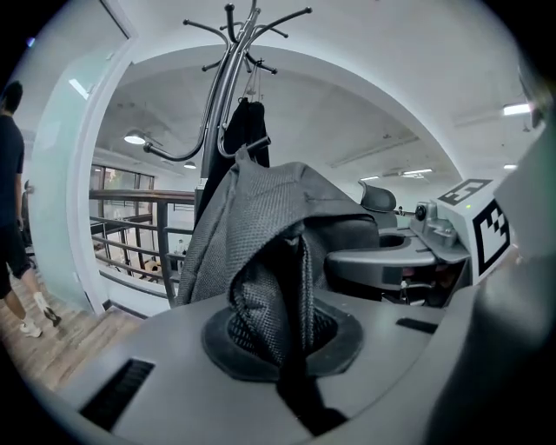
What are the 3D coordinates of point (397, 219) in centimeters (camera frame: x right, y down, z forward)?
(101.5, -0.4, 87.0)

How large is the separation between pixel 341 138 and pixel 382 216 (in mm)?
4209

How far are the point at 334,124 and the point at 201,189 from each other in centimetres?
429.4

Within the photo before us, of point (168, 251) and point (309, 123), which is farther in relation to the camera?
point (309, 123)

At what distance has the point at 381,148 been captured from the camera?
336.9 cm

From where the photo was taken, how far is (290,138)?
13.382ft

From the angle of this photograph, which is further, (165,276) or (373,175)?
(373,175)

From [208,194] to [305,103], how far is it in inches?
145.20

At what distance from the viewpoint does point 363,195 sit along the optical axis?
0.617m

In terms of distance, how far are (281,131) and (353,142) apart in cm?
241.9

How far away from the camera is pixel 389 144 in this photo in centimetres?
303.6

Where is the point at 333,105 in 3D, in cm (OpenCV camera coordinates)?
(135.2, -273.2, 238.8)

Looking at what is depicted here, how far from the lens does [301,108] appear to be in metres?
2.671

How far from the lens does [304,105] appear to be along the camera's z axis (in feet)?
8.443

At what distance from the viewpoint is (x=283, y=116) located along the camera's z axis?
306.4 centimetres

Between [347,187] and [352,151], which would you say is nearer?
[352,151]

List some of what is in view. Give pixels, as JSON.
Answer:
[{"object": "rack", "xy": [228, 78]}]

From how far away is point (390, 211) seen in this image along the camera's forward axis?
0.710m
